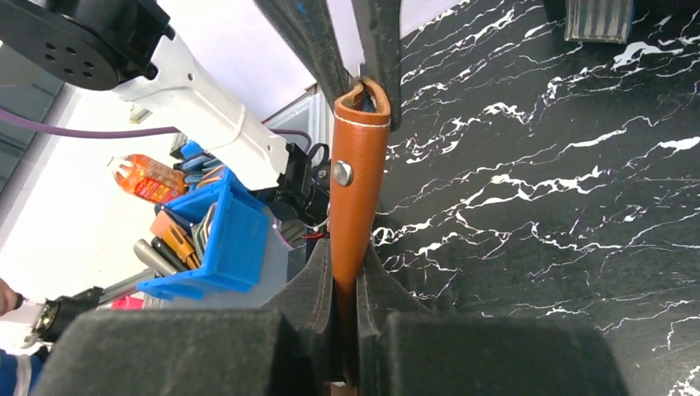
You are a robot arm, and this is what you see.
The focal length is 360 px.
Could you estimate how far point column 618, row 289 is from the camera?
312 mm
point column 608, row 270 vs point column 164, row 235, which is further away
Point column 164, row 235
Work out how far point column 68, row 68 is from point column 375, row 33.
284 mm
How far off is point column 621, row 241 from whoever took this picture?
326 mm
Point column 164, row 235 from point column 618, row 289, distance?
633 mm
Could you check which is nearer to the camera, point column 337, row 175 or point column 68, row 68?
Point column 337, row 175
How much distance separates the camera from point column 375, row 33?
110 mm
